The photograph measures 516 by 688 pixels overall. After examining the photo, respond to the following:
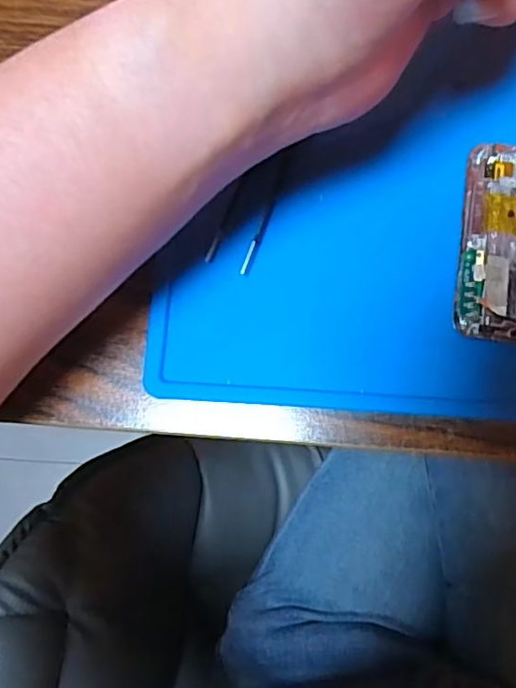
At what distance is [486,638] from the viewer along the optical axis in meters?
0.345

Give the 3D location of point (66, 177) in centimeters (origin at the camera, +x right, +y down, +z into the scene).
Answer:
(-4.0, -3.7, 14.3)

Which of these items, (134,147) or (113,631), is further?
(113,631)

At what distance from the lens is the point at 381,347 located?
195 mm

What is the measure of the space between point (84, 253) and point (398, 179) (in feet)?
0.368

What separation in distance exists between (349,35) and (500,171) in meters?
0.096

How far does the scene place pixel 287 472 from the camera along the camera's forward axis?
1.784 feet

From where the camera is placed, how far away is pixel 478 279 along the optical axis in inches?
7.51

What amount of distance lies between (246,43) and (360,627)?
360 millimetres

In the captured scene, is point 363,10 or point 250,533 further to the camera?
point 250,533

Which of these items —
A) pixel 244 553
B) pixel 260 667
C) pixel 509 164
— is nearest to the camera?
pixel 509 164

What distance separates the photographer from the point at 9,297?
0.155m

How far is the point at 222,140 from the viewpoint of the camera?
145 mm

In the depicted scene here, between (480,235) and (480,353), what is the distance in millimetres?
42

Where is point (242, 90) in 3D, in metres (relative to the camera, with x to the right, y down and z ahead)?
(-0.002, -0.057, 0.137)

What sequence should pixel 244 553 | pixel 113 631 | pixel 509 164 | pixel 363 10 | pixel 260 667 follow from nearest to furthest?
pixel 363 10 < pixel 509 164 < pixel 260 667 < pixel 113 631 < pixel 244 553

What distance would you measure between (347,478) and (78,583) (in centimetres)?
19.7

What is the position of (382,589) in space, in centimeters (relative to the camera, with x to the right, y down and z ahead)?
(8.9, 16.9, 38.8)

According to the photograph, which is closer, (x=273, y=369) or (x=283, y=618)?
(x=273, y=369)

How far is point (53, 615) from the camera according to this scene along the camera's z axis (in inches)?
16.32

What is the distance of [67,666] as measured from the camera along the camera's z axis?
1.347 ft

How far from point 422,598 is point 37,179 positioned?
1.197 feet

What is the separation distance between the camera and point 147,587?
0.461 meters
